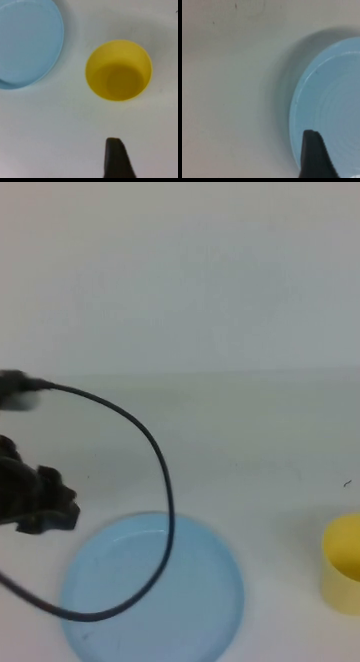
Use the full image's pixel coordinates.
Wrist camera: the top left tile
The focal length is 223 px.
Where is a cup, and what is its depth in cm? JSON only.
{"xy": [118, 71], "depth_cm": 35.4}
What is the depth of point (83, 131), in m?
0.359
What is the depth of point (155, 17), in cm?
36.3
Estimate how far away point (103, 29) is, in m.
0.384
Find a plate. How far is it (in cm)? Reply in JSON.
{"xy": [16, 43], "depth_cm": 42.2}
